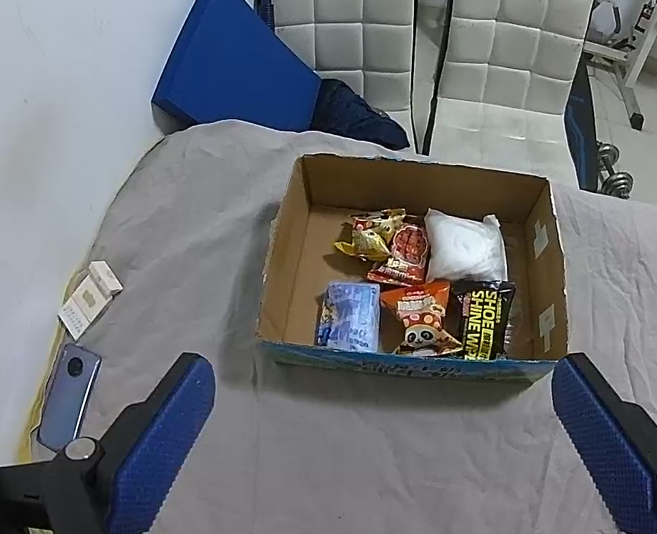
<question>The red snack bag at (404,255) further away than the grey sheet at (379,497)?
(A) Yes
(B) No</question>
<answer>(A)</answer>
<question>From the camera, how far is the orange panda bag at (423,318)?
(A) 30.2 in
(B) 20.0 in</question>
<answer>(B)</answer>
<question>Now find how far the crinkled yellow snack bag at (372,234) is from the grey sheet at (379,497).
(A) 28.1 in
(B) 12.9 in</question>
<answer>(B)</answer>
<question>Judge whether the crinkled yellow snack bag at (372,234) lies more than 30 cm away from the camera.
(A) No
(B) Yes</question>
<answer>(B)</answer>
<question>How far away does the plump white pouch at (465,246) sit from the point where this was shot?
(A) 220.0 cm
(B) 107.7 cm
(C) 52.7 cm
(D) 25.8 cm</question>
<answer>(C)</answer>
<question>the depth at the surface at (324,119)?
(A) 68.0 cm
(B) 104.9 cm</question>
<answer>(B)</answer>
